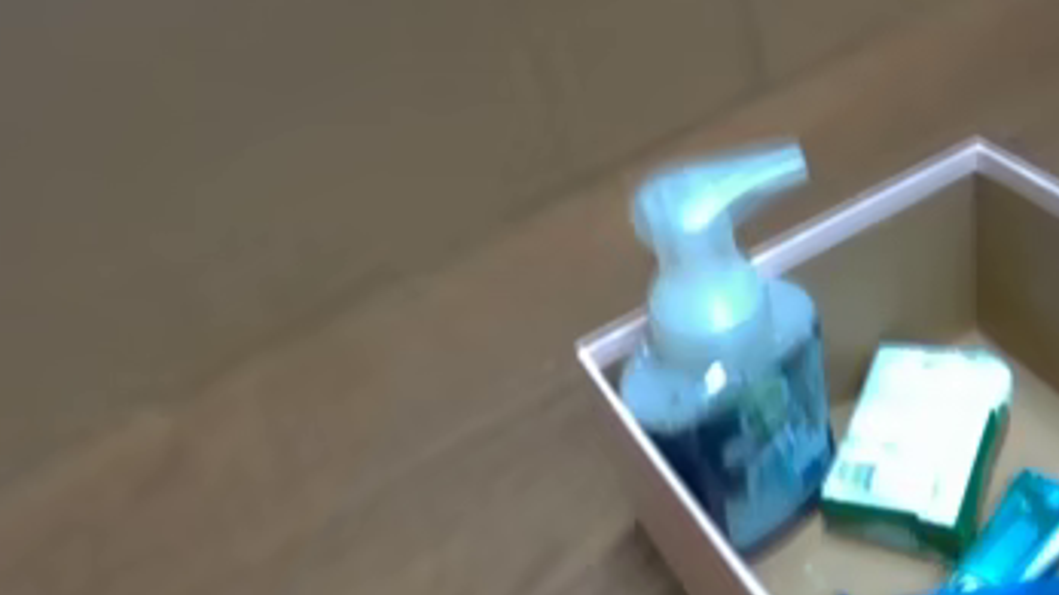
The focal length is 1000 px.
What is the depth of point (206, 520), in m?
0.508
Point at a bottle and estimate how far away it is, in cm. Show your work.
Position in the image: (724, 367)
Opposite edges: (629, 361), (818, 344)
Size in pixels = √((818 − 629)² + (361 − 344)²) = 190 px
Physical size ≈ 6.8 cm
Distance from the camera = focal length × physical size ÷ size in pixels = 1000 × 6.8 ÷ 190 = 35.8 cm
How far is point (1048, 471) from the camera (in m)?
0.398
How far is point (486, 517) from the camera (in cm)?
46.0
